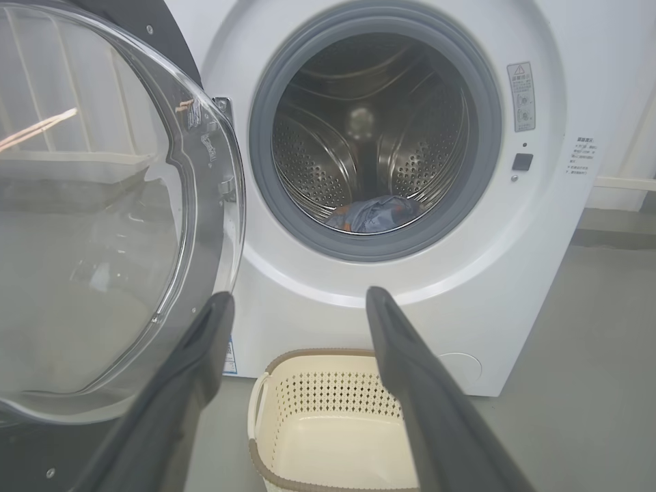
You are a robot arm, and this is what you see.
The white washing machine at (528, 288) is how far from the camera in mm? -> 497 millimeters
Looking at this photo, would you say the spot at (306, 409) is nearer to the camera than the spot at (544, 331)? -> yes
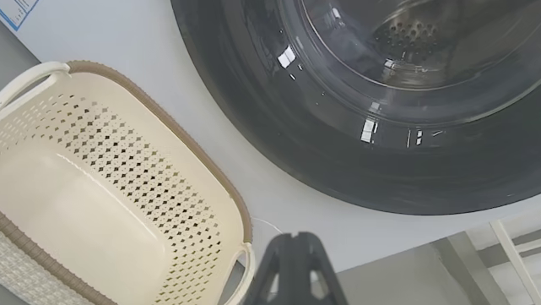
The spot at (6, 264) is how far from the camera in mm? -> 344 millimeters
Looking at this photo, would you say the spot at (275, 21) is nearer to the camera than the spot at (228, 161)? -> yes
